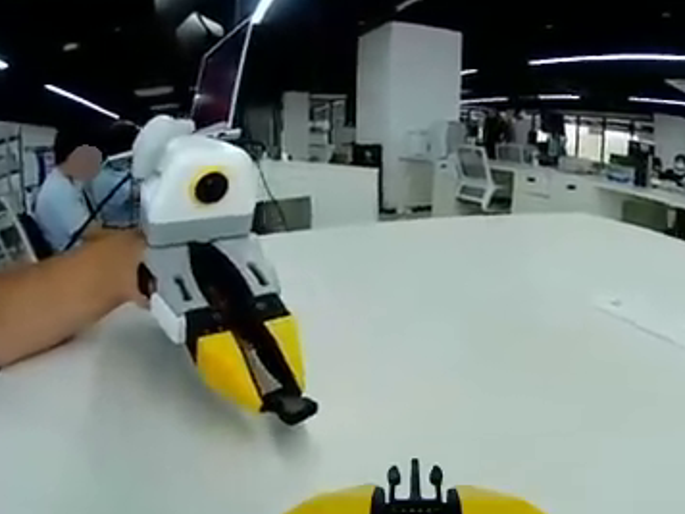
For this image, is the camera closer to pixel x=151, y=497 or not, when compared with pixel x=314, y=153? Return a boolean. true
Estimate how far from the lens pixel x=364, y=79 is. 16.5 feet
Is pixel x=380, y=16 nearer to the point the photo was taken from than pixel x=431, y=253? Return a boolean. false
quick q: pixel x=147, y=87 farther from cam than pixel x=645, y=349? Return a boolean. true
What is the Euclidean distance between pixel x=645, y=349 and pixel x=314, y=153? 19.0 feet
